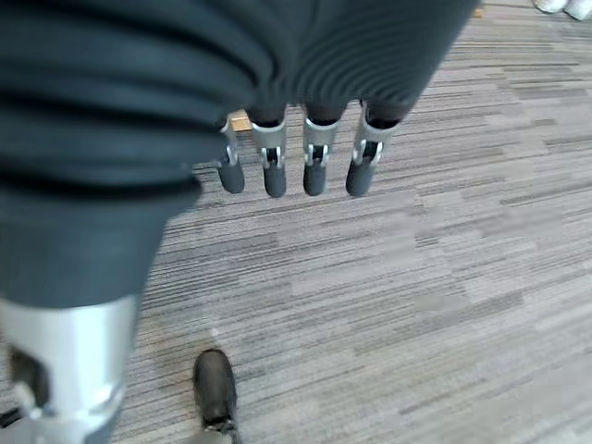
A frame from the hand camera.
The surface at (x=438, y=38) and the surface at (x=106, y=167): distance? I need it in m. 0.078
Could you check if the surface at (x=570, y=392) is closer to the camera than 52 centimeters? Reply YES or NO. NO
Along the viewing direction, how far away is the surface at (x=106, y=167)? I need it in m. 0.057
